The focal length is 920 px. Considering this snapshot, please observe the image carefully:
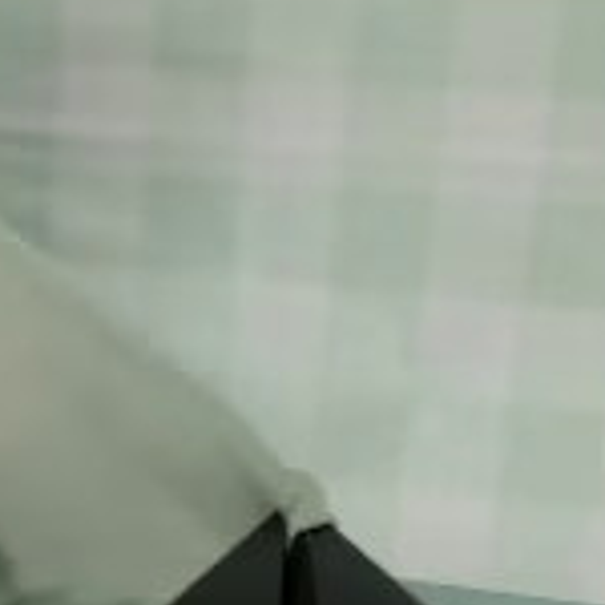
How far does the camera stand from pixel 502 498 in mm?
385

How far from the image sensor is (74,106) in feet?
1.283

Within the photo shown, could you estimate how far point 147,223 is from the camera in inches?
15.45

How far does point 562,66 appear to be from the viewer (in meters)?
0.365

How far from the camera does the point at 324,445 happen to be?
392 millimetres

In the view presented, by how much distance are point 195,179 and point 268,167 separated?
0.031 metres

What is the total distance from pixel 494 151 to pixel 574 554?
6.68 inches

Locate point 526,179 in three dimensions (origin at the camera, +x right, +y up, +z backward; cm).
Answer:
(8.8, 4.8, -37.1)

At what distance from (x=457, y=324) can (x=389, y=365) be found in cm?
3.3

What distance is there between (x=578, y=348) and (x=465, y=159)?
0.089 m

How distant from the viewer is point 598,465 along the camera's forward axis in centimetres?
37.9

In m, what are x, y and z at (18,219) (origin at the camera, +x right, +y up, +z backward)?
(-0.123, 0.036, -0.399)

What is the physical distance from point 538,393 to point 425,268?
0.227 feet

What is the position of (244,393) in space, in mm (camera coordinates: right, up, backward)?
(-25, -39, -395)

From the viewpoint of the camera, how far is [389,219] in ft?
1.246

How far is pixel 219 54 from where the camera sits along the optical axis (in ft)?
1.249

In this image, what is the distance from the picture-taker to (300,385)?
391mm

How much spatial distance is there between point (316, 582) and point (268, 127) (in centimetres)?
25.7
